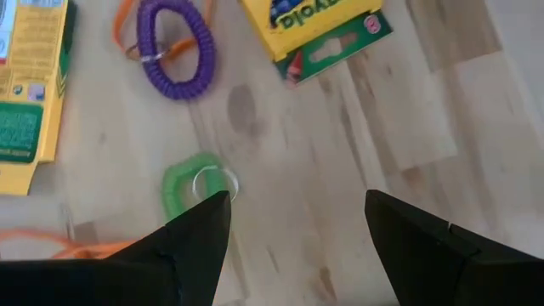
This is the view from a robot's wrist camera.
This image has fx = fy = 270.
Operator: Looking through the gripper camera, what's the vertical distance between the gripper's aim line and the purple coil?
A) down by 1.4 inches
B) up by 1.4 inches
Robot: B
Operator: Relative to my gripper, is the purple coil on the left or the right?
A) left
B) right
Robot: A
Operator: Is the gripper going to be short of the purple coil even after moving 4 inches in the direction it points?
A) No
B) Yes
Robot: A
